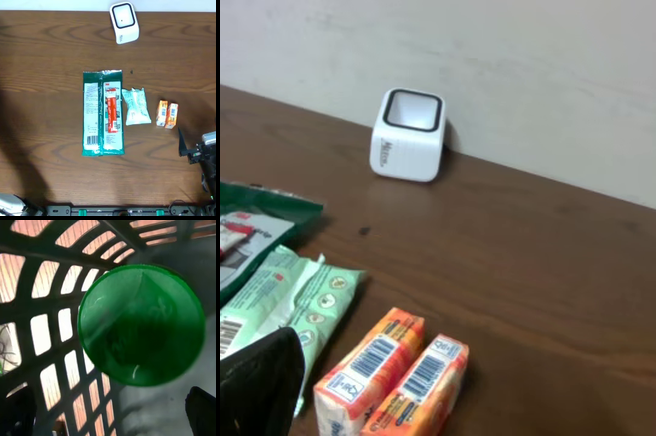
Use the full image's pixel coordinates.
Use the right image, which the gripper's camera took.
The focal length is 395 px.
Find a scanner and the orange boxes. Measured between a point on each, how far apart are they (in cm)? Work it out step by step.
Scanner: at (408, 133), depth: about 49.0 cm
Orange boxes: at (391, 371), depth: about 21.8 cm
Difference in the image plane: about 19.5 cm
Depth difference = 49.0 - 21.8 = 27.2 cm
Distance = sqrt(difference in the image plane^2 + depth difference^2) = sqrt(19.5^2 + 27.2^2) = 33.5 cm
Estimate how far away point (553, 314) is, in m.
0.359
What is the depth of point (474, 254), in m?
0.410
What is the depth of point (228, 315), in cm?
25.0
